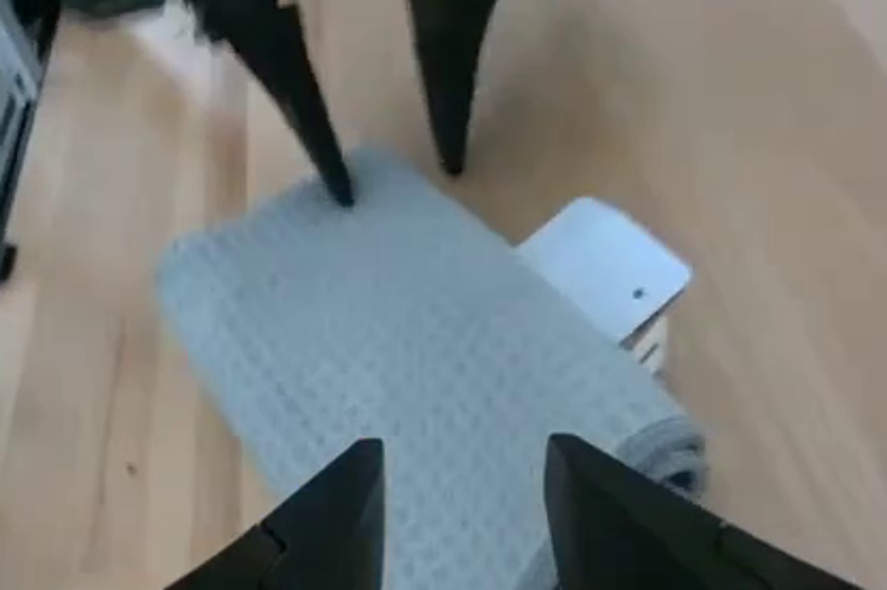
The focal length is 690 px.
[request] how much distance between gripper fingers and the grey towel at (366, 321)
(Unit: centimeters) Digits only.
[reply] 12.4
